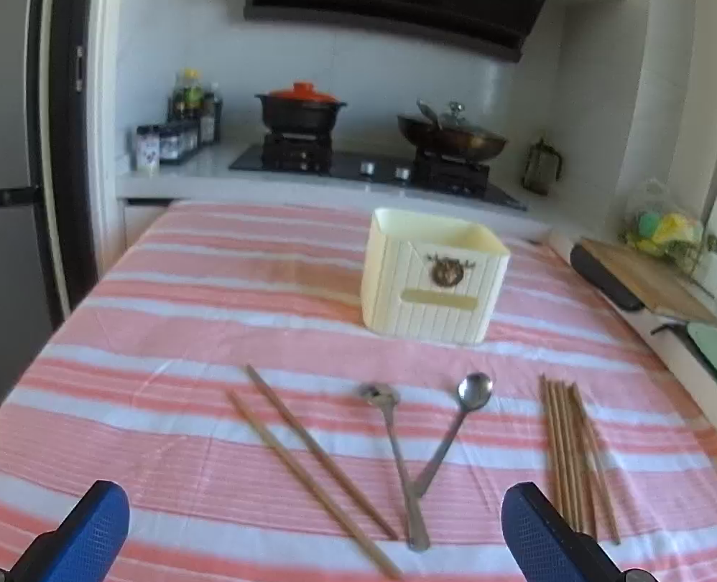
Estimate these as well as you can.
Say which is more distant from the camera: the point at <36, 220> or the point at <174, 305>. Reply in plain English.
Comparing the point at <174, 305> and the point at <36, 220>, the more distant object is the point at <36, 220>.

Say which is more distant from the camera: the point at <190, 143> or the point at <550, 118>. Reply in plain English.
Comparing the point at <550, 118> and the point at <190, 143>, the more distant object is the point at <550, 118>.

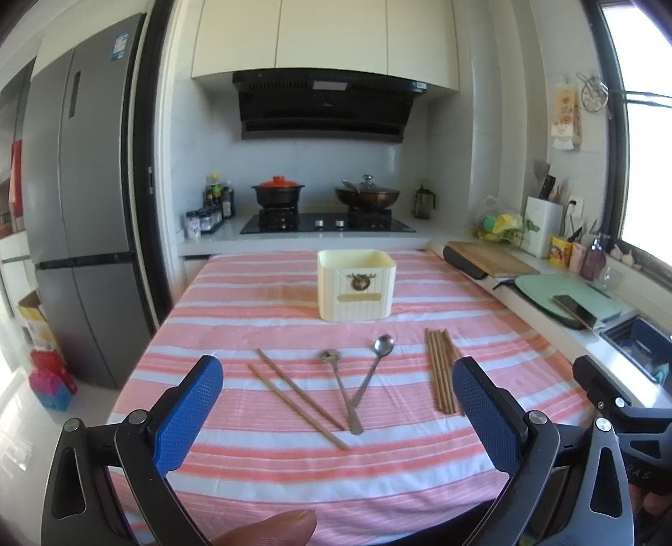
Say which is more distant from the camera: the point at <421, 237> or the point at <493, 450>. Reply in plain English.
Comparing the point at <493, 450> and the point at <421, 237>, the more distant object is the point at <421, 237>.

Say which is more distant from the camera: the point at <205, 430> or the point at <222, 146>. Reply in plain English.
Comparing the point at <222, 146> and the point at <205, 430>, the more distant object is the point at <222, 146>.

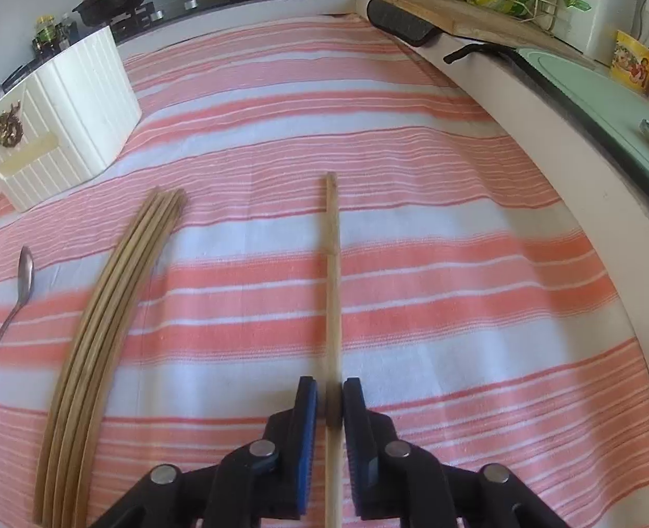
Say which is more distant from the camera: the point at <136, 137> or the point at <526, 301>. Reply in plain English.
Comparing the point at <526, 301> and the point at <136, 137>, the more distant object is the point at <136, 137>.

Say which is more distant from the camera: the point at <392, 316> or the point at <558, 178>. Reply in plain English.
Comparing the point at <558, 178> and the point at <392, 316>, the more distant object is the point at <558, 178>.

